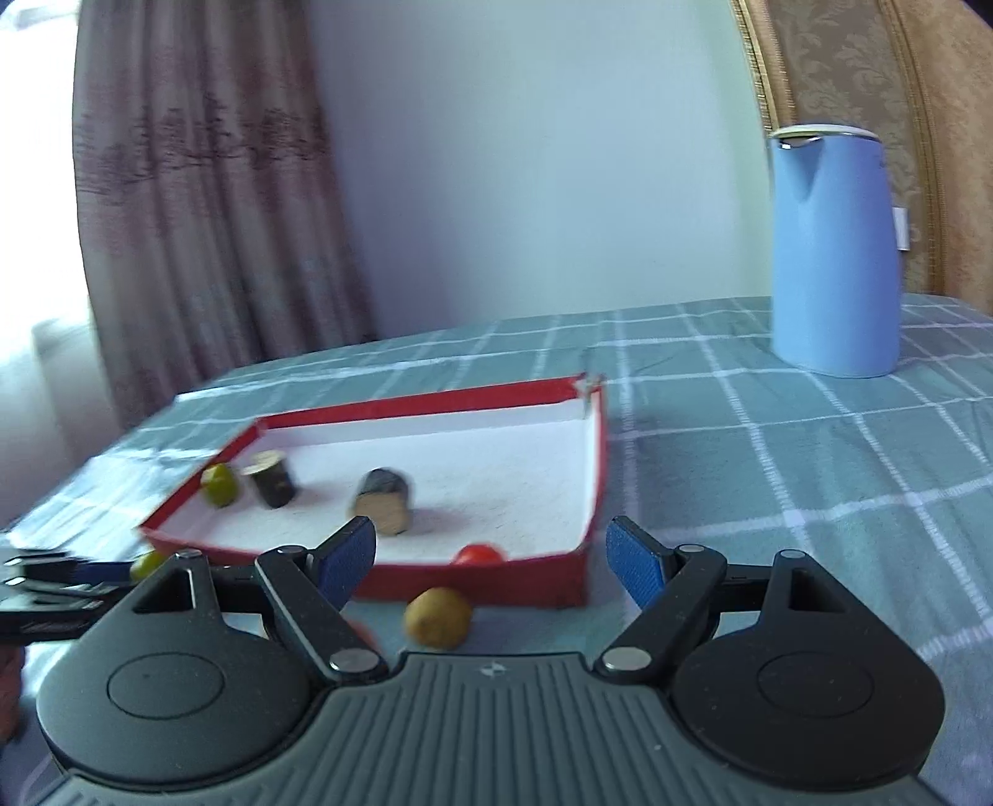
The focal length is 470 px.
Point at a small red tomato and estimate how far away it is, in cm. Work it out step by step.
Position in the image: (477, 552)
Edges: (456, 554), (503, 554)
Size in pixels = 503 - 456 = 47 px
Physical size ≈ 2.3 cm
Distance from the camera = focal length · physical size / size in pixels = 470 · 2.3 / 47 = 23.0 cm
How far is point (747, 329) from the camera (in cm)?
48.5
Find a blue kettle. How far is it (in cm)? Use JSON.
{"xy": [836, 258], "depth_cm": 30.9}
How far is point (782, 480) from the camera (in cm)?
24.0
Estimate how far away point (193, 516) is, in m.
0.323
